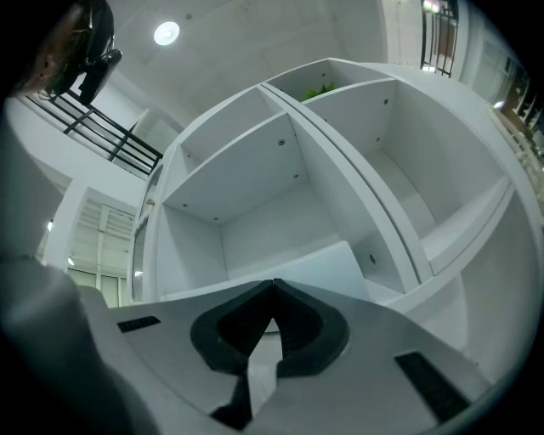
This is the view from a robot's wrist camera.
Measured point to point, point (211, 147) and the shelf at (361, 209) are 24 inches apart.
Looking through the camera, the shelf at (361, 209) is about 5 inches away.
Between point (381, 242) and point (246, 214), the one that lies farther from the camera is point (246, 214).
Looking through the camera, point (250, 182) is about 14 inches away.
